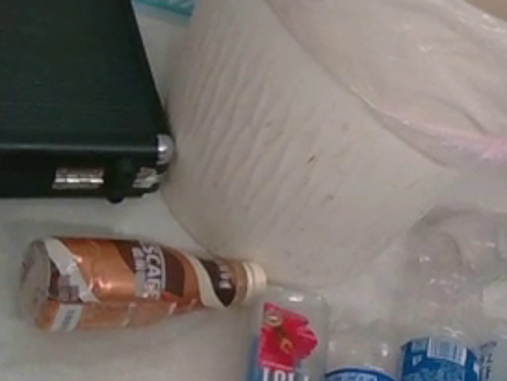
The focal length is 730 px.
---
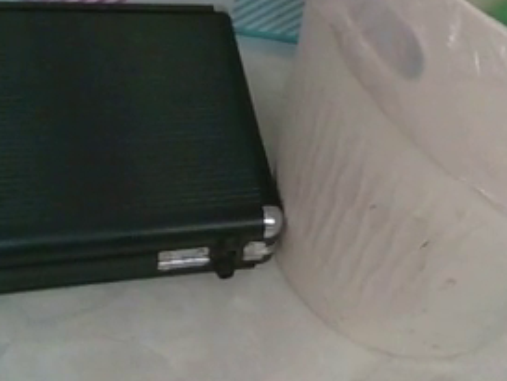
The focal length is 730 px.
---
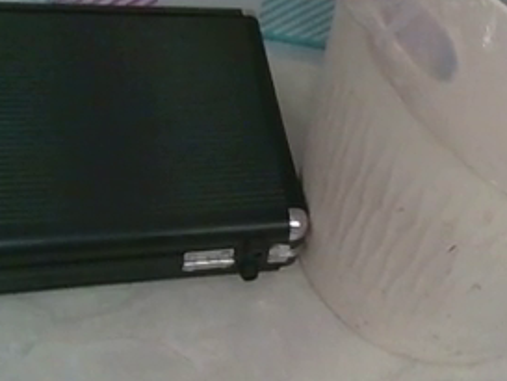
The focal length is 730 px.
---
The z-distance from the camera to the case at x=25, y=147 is 0.480 metres.
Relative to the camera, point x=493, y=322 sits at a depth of 0.430 metres.
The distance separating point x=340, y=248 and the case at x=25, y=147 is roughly 0.205 metres.
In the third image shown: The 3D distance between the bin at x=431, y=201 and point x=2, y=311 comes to 0.285 metres.
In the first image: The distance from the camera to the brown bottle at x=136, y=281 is 0.475 metres.
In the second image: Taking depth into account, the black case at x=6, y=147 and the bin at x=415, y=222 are 0.262 metres apart.
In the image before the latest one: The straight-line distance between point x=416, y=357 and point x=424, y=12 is 0.299 metres.
